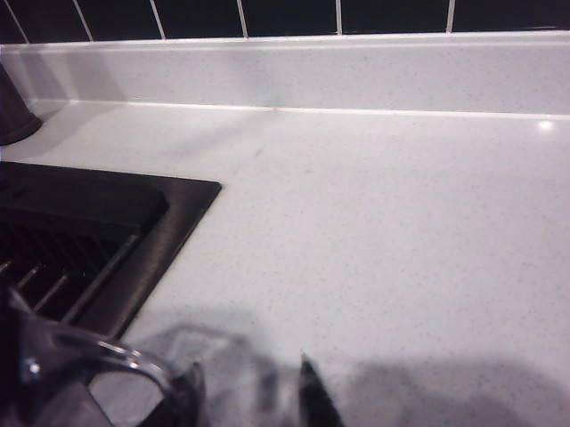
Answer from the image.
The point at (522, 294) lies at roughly 7in from the camera.
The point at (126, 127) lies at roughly 14in from the camera.
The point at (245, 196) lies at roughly 10in from the camera.
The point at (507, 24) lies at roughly 10in from the camera.
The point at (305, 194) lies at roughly 10in from the camera.
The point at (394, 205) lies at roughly 9in from the camera.
